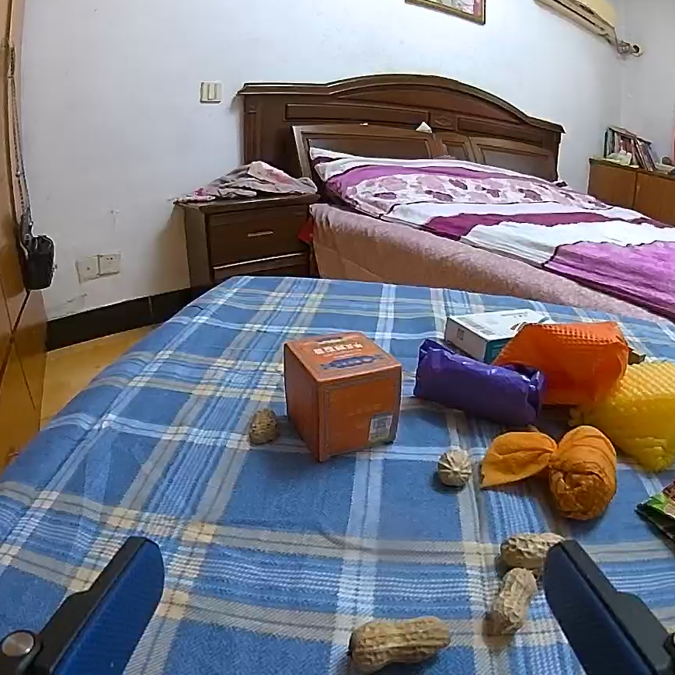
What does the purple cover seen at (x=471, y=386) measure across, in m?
~0.030 m.
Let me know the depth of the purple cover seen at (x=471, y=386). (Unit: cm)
~25.6 cm.
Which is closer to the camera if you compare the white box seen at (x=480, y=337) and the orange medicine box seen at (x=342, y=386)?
The orange medicine box.
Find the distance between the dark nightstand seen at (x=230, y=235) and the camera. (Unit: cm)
~157.4 cm.
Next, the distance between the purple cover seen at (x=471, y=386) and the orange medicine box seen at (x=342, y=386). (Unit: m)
~0.080 m.
